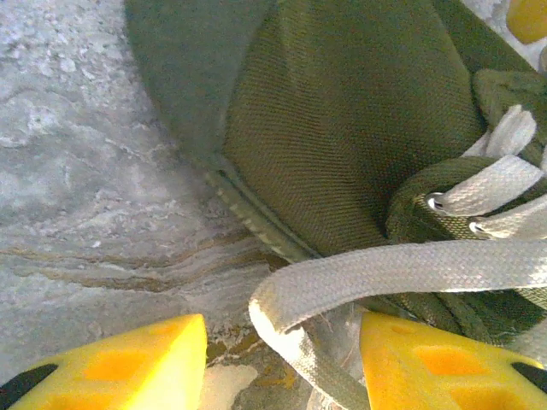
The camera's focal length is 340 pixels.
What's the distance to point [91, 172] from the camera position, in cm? About 9.2 cm from the camera.
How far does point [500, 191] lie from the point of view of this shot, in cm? Its depth is about 7.2 cm.
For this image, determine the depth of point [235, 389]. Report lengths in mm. 96 mm.
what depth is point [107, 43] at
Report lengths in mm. About 99 mm.
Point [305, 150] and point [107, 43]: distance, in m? Roughly 0.071 m in a straight line.
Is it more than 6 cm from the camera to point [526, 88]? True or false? True.
